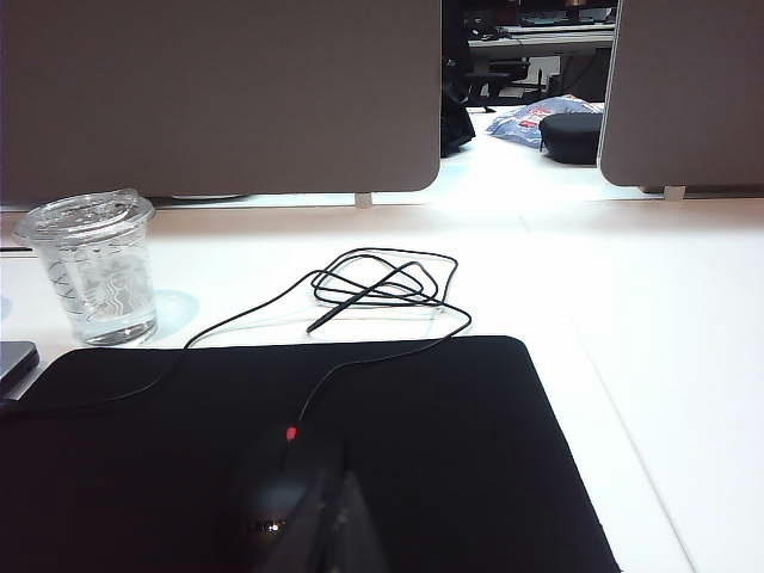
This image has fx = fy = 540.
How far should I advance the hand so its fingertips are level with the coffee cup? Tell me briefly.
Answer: Approximately 11.2 in.
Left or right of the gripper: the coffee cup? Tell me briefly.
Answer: My answer: left.
